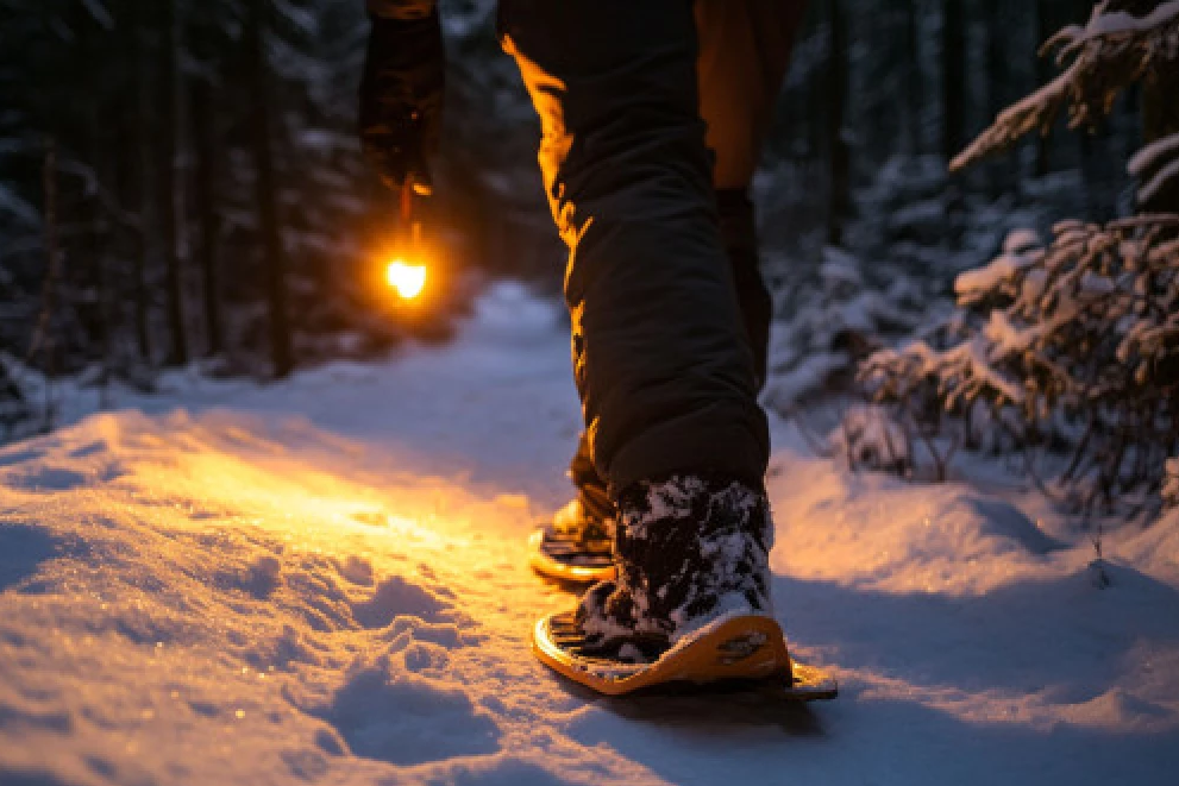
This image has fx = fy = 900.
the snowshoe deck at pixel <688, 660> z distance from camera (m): 0.666
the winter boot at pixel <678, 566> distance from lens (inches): 28.0
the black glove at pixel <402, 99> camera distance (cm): 104.3
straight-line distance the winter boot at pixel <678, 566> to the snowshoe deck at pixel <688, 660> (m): 0.079
